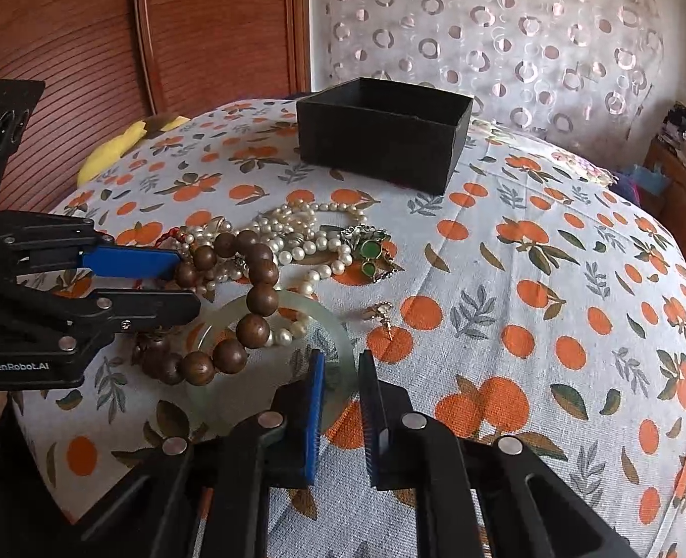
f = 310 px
The distance from the camera to the spot at (376, 334) is 0.14m.
The distance from the camera to the spot at (480, 451) is 0.07m.
The distance from the camera to the spot at (493, 100) is 1.62m.
The distance from the camera to the spot at (331, 64) is 1.94m.
The distance from the camera to the spot at (312, 274) is 0.16m.
The distance from the camera to the spot at (128, 460) is 0.09m.
